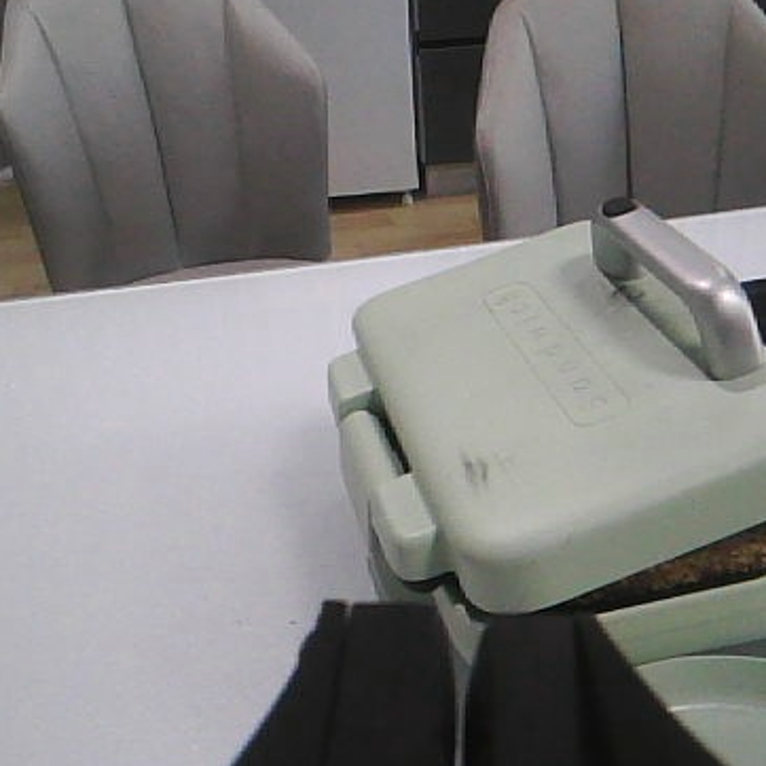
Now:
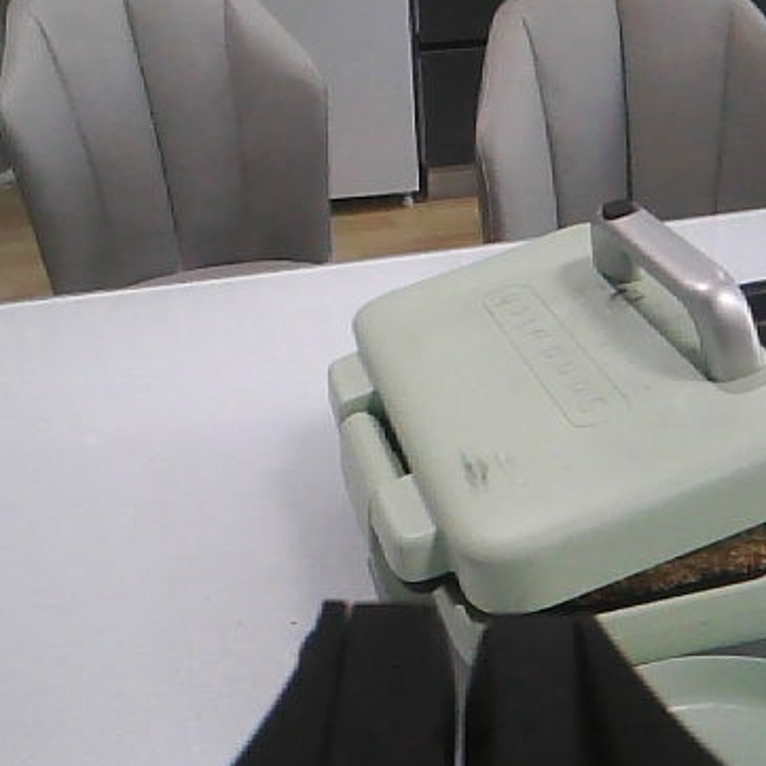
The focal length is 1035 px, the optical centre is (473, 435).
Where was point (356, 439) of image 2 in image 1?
[356, 437]
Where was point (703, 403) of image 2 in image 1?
[704, 401]
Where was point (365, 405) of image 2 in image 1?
[364, 403]
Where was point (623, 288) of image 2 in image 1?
[623, 286]
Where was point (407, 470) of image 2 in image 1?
[407, 469]
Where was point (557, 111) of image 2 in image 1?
[557, 109]
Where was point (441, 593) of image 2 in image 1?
[441, 593]
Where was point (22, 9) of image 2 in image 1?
[20, 8]
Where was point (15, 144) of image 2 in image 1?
[14, 143]
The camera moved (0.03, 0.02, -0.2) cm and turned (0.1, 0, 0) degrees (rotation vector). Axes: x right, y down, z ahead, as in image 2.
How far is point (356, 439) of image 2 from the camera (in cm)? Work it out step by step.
Same point in image 1: (356, 437)
Lens distortion: small
Without the rotation = (356, 437) rotated by (-0.1, 0, 0) degrees = (356, 439)
Shift in x = 356 − 356 = 0 px, too small to triangulate
Depth by eye ≈ 50.9 cm
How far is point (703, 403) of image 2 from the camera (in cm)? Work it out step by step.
Same point in image 1: (704, 401)
Lens distortion: small
Without the rotation = (704, 401) rotated by (-0.1, 0, 0) degrees = (704, 403)
Shift in x = 704 − 703 = 1 px, too small to triangulate
Depth by eye ≈ 42.9 cm
